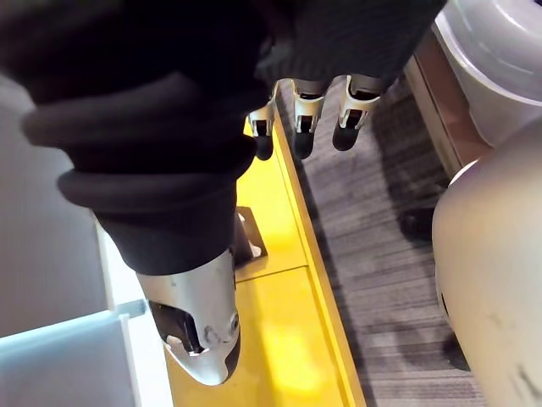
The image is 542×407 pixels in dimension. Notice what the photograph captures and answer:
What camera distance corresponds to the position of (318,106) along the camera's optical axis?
0.150 metres

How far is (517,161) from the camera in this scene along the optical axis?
10.4 cm

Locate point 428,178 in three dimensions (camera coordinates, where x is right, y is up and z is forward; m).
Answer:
(0.353, 0.074, 0.554)

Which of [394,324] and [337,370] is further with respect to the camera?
[394,324]

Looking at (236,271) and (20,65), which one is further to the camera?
(236,271)

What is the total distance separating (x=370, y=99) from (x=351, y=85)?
0.044ft

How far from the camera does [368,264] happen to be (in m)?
0.607

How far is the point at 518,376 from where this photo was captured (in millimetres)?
86

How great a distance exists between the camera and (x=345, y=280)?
632 millimetres

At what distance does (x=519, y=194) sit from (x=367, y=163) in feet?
1.827

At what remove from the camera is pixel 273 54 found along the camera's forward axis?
55 millimetres

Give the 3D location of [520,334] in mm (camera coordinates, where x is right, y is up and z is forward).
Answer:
(88, -42, 87)

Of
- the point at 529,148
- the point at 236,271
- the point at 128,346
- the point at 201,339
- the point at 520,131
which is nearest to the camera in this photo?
the point at 201,339

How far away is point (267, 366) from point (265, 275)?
0.565ft

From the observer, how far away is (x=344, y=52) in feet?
0.214

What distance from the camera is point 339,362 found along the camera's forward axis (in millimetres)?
441

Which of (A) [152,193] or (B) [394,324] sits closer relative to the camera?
(A) [152,193]

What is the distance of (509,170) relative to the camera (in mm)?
107

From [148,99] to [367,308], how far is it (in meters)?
0.664

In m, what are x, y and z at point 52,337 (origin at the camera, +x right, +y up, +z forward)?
(-0.621, -0.366, 0.748)

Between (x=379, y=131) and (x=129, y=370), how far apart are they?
3.591 feet

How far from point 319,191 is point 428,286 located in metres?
0.321

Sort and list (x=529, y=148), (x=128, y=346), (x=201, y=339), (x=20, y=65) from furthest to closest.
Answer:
(x=128, y=346) → (x=529, y=148) → (x=201, y=339) → (x=20, y=65)
